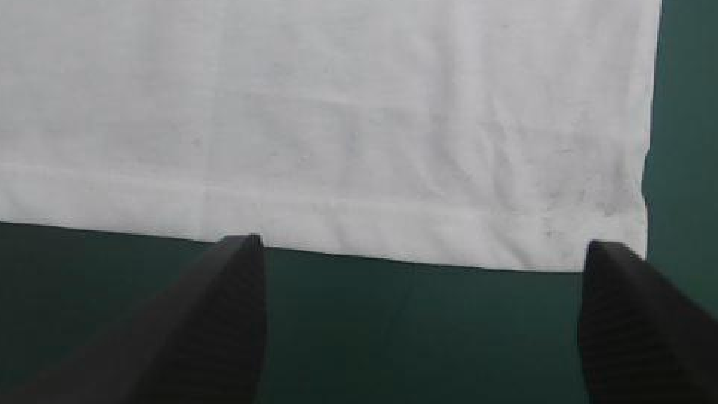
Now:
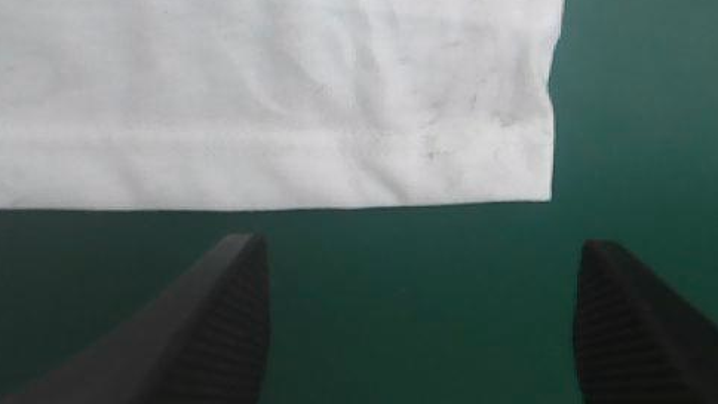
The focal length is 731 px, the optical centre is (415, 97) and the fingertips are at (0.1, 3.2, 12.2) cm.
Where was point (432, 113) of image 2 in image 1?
[550, 201]
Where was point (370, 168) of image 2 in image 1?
[502, 239]
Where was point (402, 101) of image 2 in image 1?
[528, 191]
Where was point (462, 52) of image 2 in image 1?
[572, 157]
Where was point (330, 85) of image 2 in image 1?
[475, 176]
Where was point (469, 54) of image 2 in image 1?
[578, 158]
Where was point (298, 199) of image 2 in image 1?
[450, 258]
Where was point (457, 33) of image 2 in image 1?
[569, 142]
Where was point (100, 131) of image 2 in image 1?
[323, 198]
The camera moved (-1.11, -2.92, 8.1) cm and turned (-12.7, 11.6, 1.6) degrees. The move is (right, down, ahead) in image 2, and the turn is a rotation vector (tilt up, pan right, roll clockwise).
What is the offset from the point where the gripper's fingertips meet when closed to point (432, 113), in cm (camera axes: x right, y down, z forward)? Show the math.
Match in image 1: (550, 201)
Lens distortion: small
Without the rotation = (550, 201) rotated by (12.7, -11.6, -1.6) degrees = (400, 36)
Shift in y = 36 - 113 = -77 px
Pixels from centre = 36 - 97 = -61 px
Depth = (focal length * move down - pixels from centre * move ahead) / shift = (731 * (-2.92) - (-61) * 8.1) / (-77) = (-2134.52 - (-494.1)) / (-77) = -1640.42 / (-77) = 21.3 cm
Right of the camera = (x - centre x) * depth / focal length = (432 - 415) * 21.3 / 731 = 0.5 cm
Down from the camera = (y - centre y) * depth / focal length = (113 - 97) * 21.3 / 731 = 0.5 cm
From the fingertips = (right, down, depth) - fingertips = (0.5, 0.5, 21.3) - (0.1, 3.2, 12.2) = (0.4, -2.7, 9.1) cm
Would closing now pinch that exact spot? no
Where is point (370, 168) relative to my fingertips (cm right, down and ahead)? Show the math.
Match in image 1: (502, 239)
Lens distortion: small
Without the rotation = (502, 239) rotated by (12.7, -11.6, -1.6) degrees = (354, 74)
Shift in y = 74 - 168 = -94 px
Pixels from centre = 74 - 97 = -23 px
Depth = (focal length * move down - pixels from centre * move ahead) / shift = (731 * (-2.92) - (-23) * 8.1) / (-94) = (-2134.52 - (-186.3)) / (-94) = -1948.22 / (-94) = 20.7 cm
Right of the camera = (x - centre x) * depth / focal length = (370 - 415) * 20.7 / 731 = -1.3 cm
Down from the camera = (y - centre y) * depth / focal length = (168 - 97) * 20.7 / 731 = 2.0 cm
From the fingertips = (right, down, depth) - fingertips = (-1.3, 2.0, 20.7) - (0.1, 3.2, 12.2) = (-1.4, -1.2, 8.5) cm
Would closing now pinch that exact spot? no
